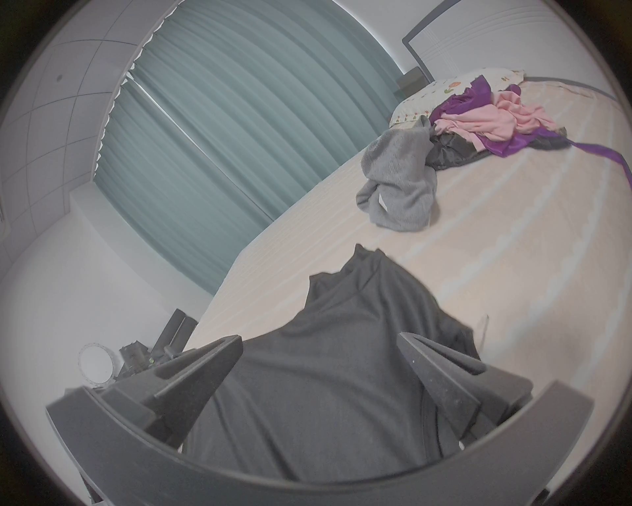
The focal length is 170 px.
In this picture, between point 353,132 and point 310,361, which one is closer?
point 310,361

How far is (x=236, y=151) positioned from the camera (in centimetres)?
125.2

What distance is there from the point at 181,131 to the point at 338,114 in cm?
141.1

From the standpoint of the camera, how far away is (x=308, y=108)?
3.529 ft

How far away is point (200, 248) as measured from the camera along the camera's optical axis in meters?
1.827

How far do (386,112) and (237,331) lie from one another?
1732 mm

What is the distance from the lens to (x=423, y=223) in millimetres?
222

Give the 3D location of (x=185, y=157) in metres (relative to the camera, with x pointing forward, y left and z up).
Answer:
(1.240, 1.233, 0.897)

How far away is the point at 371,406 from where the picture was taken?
12.1cm

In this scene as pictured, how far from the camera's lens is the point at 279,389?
0.197 m

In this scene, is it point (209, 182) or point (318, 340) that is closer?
point (318, 340)

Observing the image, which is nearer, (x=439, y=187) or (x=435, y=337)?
(x=435, y=337)

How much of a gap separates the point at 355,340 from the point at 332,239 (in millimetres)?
261

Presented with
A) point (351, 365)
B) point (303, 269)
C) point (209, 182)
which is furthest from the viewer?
point (209, 182)

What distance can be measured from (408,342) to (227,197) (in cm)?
176.1

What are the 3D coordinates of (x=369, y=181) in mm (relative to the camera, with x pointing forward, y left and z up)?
(357, -122, 161)

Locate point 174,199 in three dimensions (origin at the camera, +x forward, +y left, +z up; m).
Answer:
(1.461, 1.519, 0.568)

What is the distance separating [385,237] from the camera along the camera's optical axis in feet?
0.927

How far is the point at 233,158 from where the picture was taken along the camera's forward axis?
128.3cm

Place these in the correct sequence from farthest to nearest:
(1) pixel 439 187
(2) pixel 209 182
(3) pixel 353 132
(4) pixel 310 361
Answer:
(2) pixel 209 182, (3) pixel 353 132, (1) pixel 439 187, (4) pixel 310 361

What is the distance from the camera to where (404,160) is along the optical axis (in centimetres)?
23.5

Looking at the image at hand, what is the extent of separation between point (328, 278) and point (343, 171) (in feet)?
2.552

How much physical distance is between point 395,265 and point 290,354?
20.0cm
